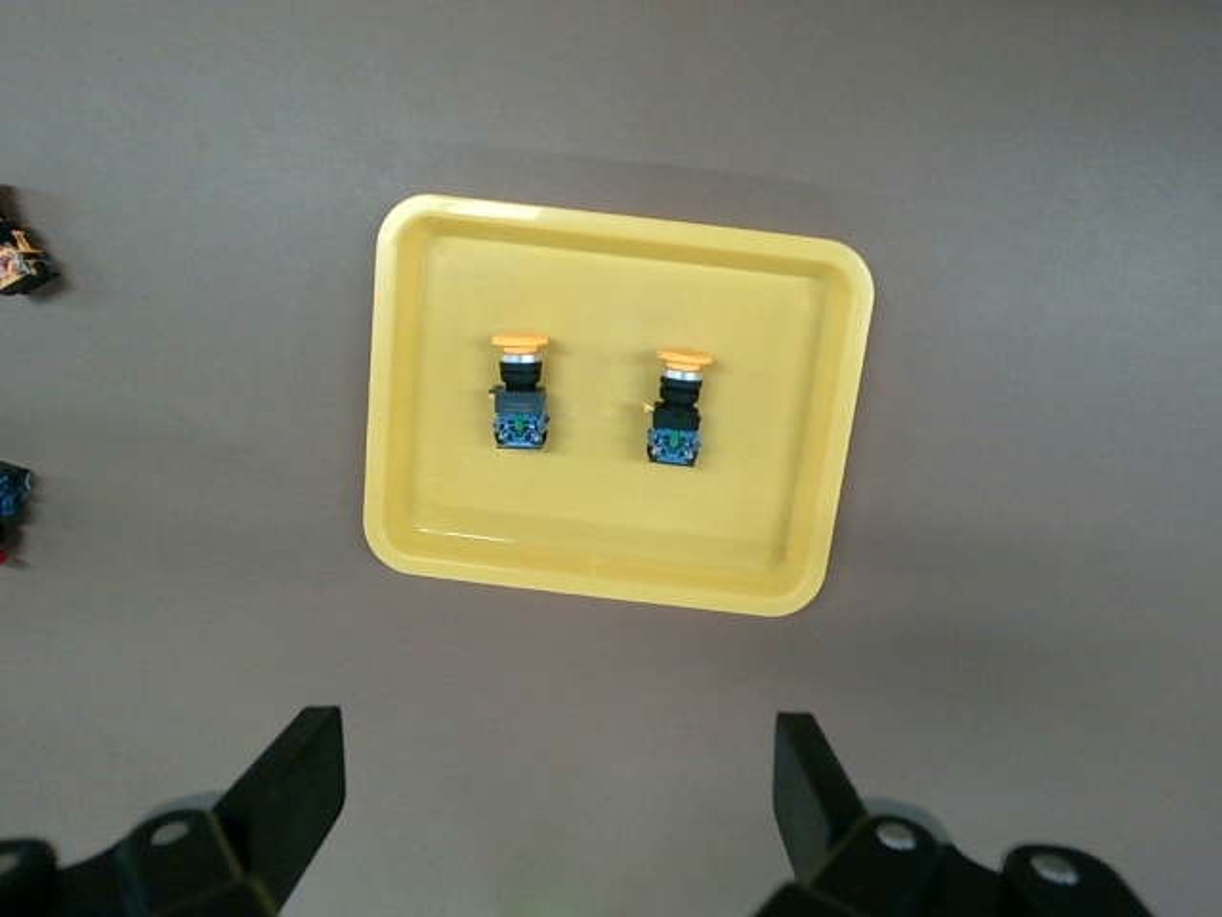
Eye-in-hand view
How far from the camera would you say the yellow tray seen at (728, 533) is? 21.7 in.
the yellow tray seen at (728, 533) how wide 13.1 in.
